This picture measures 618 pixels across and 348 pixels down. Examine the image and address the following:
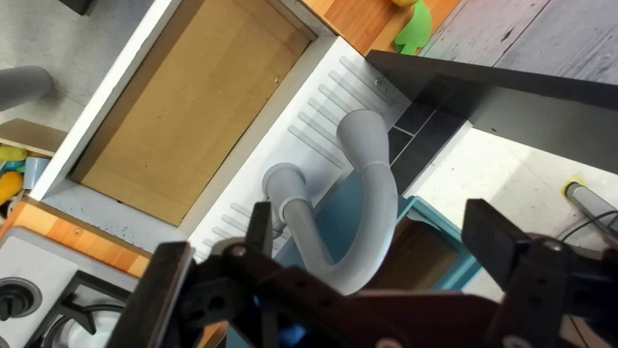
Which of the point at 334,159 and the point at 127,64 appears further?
the point at 334,159

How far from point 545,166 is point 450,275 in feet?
3.76

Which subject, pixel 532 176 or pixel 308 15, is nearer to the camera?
pixel 308 15

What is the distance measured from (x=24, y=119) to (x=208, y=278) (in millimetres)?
1004

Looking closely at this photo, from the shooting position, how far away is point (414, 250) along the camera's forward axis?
330 millimetres

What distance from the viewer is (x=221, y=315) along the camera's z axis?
11.5 centimetres

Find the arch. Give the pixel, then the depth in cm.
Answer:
[379, 218], 20.3 cm

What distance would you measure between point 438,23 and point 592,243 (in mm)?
1459

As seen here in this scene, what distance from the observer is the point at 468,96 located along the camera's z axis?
0.866ft

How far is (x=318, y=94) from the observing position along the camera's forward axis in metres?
0.38

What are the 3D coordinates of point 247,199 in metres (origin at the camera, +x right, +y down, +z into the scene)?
(-0.071, 0.029, 0.409)

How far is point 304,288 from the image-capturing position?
88 mm

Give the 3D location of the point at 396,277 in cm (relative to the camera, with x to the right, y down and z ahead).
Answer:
(8.3, 9.7, 33.4)

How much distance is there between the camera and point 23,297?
0.37 meters

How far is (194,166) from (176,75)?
12.0cm

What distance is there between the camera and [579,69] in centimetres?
22.2

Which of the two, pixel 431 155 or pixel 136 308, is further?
pixel 431 155

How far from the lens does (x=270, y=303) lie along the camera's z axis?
9.1 centimetres
